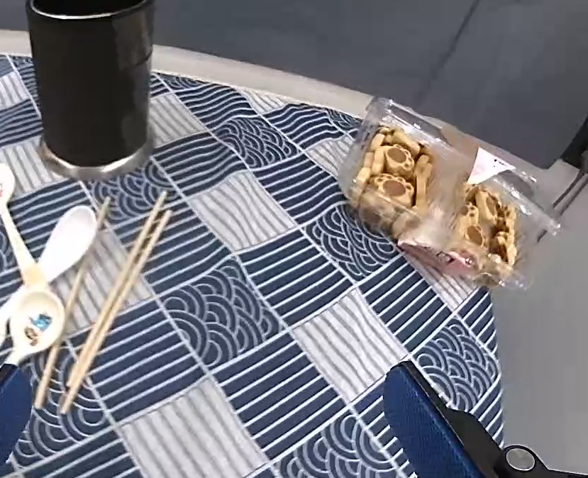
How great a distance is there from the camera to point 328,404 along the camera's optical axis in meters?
0.297

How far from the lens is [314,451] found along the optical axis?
0.274 m

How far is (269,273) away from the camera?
13.91 inches

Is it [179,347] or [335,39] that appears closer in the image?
[179,347]

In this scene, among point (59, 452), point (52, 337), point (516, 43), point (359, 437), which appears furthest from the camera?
point (516, 43)

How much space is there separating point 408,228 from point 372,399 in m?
0.162

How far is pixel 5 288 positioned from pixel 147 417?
14.8cm

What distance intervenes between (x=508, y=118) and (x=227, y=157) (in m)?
0.396

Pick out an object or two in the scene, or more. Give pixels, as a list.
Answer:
- clear biscuit packet [445,193]

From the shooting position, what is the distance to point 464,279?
409 millimetres

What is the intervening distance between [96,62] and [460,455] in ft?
1.059

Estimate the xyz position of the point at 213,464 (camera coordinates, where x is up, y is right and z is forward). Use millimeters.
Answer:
(-144, -46, 250)

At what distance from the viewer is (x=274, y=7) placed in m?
0.467

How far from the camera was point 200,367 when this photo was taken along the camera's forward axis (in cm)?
28.8

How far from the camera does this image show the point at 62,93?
29.6 centimetres

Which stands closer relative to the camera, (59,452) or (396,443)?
(59,452)

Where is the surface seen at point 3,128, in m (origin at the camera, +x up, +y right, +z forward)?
(0.120, -0.298, 0.374)

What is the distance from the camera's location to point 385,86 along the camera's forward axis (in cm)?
53.7
